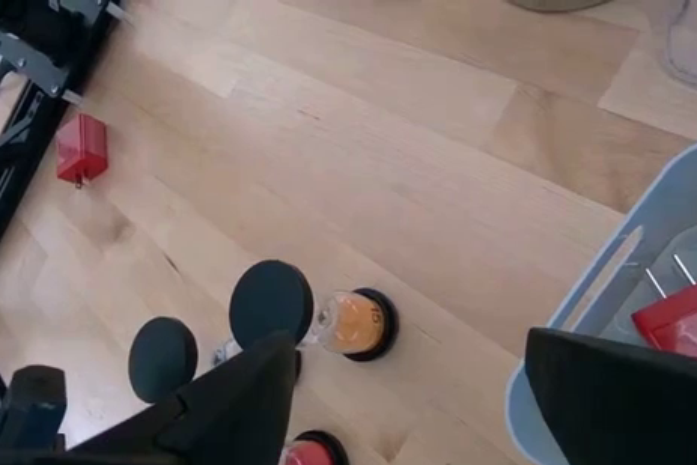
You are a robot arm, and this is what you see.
the red block at (80, 136) breadth:
51 mm
range to the red block at (80, 136):
484 mm
